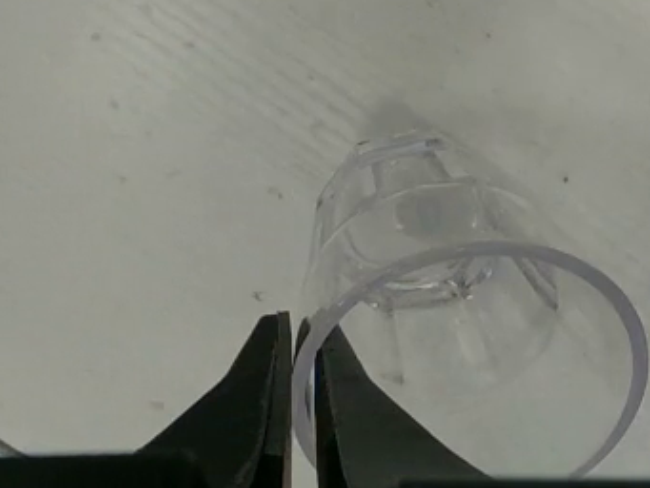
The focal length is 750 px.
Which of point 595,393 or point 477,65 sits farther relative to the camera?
point 595,393

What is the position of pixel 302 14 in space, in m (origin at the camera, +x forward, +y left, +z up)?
(0.208, 0.006, 0.064)

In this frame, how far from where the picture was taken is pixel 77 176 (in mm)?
238

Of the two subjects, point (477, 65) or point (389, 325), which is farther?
point (389, 325)

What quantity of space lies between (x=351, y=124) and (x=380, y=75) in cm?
1.6

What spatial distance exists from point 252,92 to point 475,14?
66 mm

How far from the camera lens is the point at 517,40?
20.1 cm

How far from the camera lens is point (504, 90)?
206 millimetres

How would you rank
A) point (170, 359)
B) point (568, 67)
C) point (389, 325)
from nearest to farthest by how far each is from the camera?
point (568, 67)
point (389, 325)
point (170, 359)

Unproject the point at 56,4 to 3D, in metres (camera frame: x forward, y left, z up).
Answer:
(0.219, 0.080, 0.071)

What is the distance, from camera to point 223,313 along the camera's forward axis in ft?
0.810

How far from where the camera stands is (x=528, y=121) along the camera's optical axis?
20.8 centimetres

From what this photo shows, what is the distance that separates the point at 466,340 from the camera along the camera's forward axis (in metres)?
0.228

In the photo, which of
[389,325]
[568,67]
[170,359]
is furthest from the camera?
[170,359]

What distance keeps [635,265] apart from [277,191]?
0.107 m

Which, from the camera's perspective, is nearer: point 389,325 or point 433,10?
point 433,10

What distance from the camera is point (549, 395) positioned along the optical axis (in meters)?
0.232

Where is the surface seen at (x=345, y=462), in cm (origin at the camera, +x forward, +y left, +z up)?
(7.7, -0.2, -2.2)

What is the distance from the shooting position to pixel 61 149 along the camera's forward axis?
235 millimetres

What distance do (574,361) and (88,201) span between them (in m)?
0.160

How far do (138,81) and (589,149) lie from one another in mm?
132

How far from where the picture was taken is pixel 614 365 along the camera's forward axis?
228 millimetres

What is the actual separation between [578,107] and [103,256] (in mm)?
154
